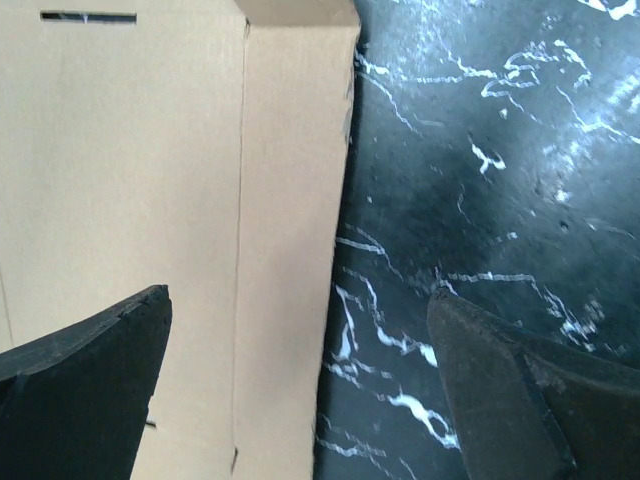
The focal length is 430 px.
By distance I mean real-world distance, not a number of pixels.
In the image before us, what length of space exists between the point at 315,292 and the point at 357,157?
0.069m

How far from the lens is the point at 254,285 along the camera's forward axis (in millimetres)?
240

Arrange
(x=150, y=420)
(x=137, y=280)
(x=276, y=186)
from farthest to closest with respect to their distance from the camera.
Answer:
(x=150, y=420) > (x=137, y=280) > (x=276, y=186)

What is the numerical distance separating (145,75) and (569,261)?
0.226 meters

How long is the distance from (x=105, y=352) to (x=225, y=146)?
5.73 inches

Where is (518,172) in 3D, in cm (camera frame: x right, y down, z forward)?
(8.5, -2.9, 18.7)

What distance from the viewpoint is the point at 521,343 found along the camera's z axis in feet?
0.311

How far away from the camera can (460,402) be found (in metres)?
0.120

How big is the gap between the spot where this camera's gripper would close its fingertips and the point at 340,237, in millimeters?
76

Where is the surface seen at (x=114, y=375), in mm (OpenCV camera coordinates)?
(-50, 33, 103)

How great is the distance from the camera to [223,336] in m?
0.258

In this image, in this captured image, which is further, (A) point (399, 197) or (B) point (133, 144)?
(B) point (133, 144)

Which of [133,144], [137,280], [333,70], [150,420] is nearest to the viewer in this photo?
[333,70]

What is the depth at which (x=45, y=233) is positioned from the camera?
0.279 meters

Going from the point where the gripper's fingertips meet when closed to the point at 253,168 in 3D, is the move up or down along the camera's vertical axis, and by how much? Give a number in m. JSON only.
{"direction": "up", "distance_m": 0.056}

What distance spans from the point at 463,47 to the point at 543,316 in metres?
0.125

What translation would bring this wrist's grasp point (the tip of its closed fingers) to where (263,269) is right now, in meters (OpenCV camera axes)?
(-0.023, -0.003, 0.086)

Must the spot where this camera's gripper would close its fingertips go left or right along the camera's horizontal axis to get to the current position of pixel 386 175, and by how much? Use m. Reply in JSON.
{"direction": "right", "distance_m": 0.039}

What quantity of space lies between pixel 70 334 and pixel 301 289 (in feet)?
0.457

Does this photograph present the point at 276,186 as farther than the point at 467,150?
Yes

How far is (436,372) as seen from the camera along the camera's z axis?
225 millimetres

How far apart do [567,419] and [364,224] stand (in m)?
0.148

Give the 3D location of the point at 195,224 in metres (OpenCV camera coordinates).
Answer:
(-0.070, -0.009, 0.242)

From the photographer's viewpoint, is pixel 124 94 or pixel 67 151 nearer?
pixel 124 94

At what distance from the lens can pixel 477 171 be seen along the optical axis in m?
0.192

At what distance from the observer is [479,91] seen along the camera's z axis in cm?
18.3

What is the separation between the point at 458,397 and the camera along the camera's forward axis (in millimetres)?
123
